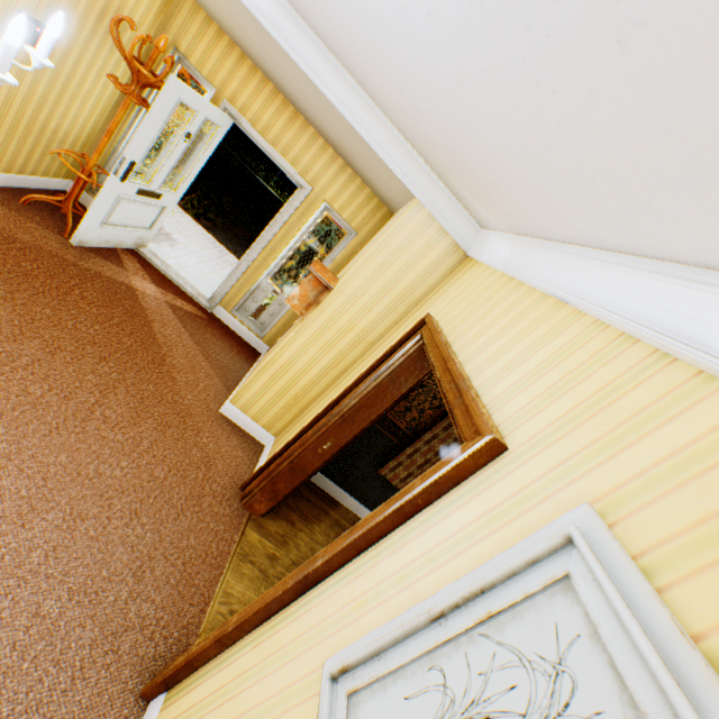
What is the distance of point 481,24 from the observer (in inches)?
39.1

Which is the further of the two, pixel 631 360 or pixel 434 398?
pixel 434 398

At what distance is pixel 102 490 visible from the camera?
258 centimetres

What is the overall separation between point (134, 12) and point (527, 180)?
15.4 feet

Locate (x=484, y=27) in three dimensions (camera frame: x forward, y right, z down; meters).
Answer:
(0.99, 0.35, -0.92)

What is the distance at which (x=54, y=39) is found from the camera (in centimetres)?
123

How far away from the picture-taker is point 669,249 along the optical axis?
1.09 metres

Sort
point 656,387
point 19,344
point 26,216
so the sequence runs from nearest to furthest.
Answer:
1. point 656,387
2. point 19,344
3. point 26,216

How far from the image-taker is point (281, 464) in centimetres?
320

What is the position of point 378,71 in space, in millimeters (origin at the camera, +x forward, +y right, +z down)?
(2076, 107, -1664)

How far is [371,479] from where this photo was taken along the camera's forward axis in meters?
4.32

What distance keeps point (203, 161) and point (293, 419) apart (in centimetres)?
349

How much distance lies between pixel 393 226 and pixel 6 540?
348 centimetres

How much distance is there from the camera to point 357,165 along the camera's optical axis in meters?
4.27

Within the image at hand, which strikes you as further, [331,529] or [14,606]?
[331,529]

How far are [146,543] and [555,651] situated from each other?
2.71m

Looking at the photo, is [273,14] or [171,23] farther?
[171,23]

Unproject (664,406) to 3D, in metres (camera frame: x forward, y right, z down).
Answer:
(0.97, 0.82, 0.13)

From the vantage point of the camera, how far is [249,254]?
502 centimetres

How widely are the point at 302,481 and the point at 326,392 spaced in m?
0.94

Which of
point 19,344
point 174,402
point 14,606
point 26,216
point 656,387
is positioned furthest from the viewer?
point 26,216

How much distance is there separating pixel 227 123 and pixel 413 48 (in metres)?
3.81

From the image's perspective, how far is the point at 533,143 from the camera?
1262 mm
